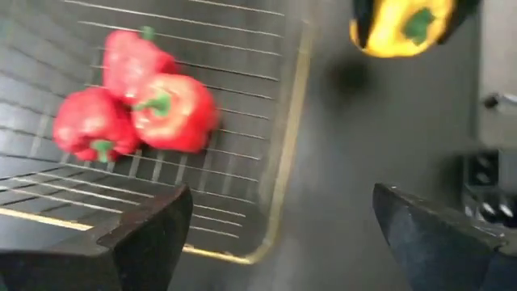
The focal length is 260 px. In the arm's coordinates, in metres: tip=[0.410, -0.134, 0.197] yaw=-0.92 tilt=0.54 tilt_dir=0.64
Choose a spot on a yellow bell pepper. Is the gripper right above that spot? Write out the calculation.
Yellow bell pepper: pixel (409, 21)
Where the gripper would land: (269, 197)
Error right in the image ~ 0.121 m
Error up in the image ~ 0.151 m
Image right, in the arm's axes = (cos(yaw), sin(yaw)) = (cos(-0.92), sin(-0.92)) = (0.606, -0.796)
Image up, in the arm's axes = (-sin(yaw), cos(yaw)) = (0.796, 0.606)
Move = error right * image right + error up * image up = 0.121 * (0.606, -0.796) + 0.151 * (0.796, 0.606) = (0.194, -0.005) m
Goal = tip + move = (0.410, -0.134) + (0.194, -0.005) = (0.604, -0.139) m
Length of the move = sqrt(0.194**2 + (-0.005)**2) = 0.194 m
Lined up (within 0.02 m)? 0.194 >= 0.02, so no
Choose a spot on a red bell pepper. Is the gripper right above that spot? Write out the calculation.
Red bell pepper: pixel (94, 130)
Where the gripper would land: (269, 197)
Error right in the image ~ -0.177 m
Error up in the image ~ 0.064 m
Image right, in the arm's axes = (cos(yaw), sin(yaw)) = (cos(-0.92), sin(-0.92)) = (0.606, -0.796)
Image up, in the arm's axes = (-sin(yaw), cos(yaw)) = (0.796, 0.606)
Move = error right * image right + error up * image up = -0.177 * (0.606, -0.796) + 0.064 * (0.796, 0.606) = (-0.056, 0.180) m
Goal = tip + move = (0.410, -0.134) + (-0.056, 0.180) = (0.354, 0.046) m
Length of the move = sqrt((-0.056)**2 + 0.180**2) = 0.189 m
Lined up (within 0.02 m)? 0.189 >= 0.02, so no
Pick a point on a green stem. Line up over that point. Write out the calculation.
Green stem: pixel (102, 145)
Where the gripper would land: (269, 197)
Error right in the image ~ -0.178 m
Error up in the image ~ 0.052 m
Image right, in the arm's axes = (cos(yaw), sin(yaw)) = (cos(-0.92), sin(-0.92)) = (0.606, -0.796)
Image up, in the arm's axes = (-sin(yaw), cos(yaw)) = (0.796, 0.606)
Move = error right * image right + error up * image up = -0.178 * (0.606, -0.796) + 0.052 * (0.796, 0.606) = (-0.066, 0.173) m
Goal = tip + move = (0.410, -0.134) + (-0.066, 0.173) = (0.344, 0.039) m
Length of the move = sqrt((-0.066)**2 + 0.173**2) = 0.185 m
Lined up to begin with (within 0.02 m)? 0.185 >= 0.02, so no
